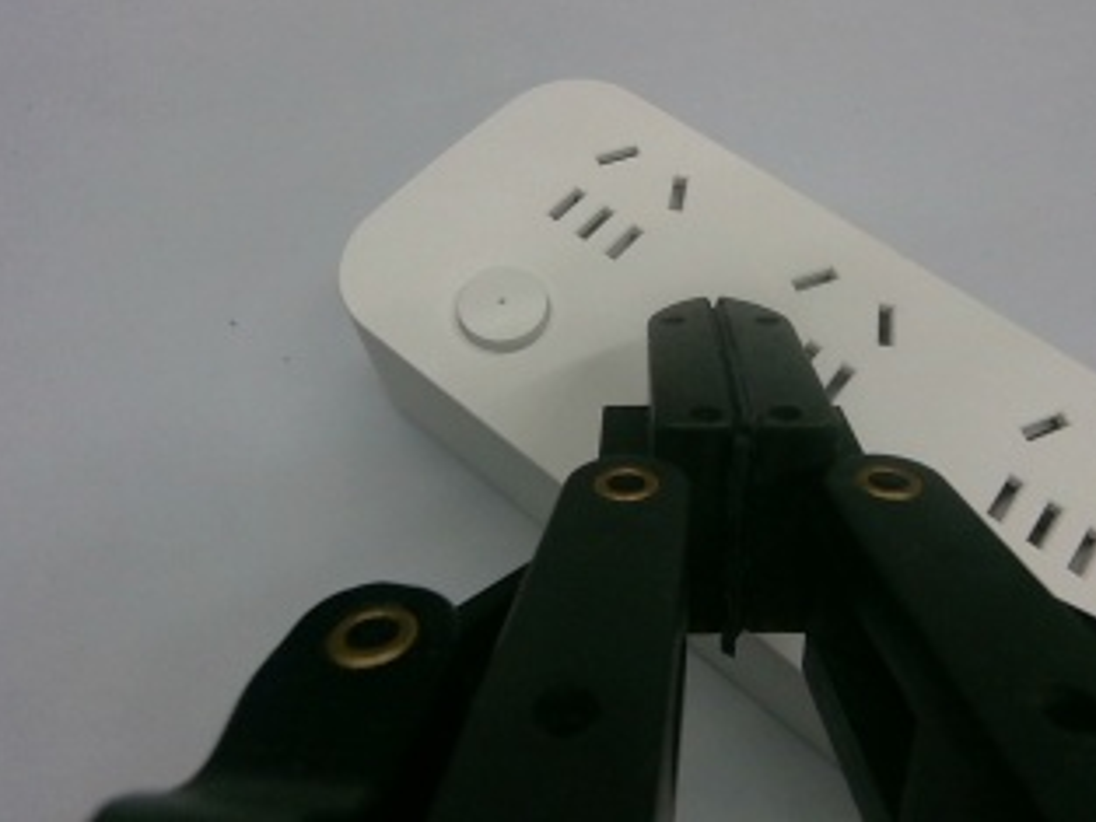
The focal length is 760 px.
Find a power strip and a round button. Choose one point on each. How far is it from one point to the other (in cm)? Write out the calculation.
Power strip: at (583, 218), depth ≈ 12.9 cm
Round button: at (502, 299), depth ≈ 11.9 cm
Gap in the image plane ≈ 1.9 cm
Depth gap = 12.9 - 11.9 = 1.0 cm
Total distance = sqrt(gap in the image plane^2 + depth gap^2) = sqrt(1.9^2 + 1.0^2) = 2.1 cm
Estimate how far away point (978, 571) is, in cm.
6.5
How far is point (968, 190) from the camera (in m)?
0.176
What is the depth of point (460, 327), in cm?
11.8
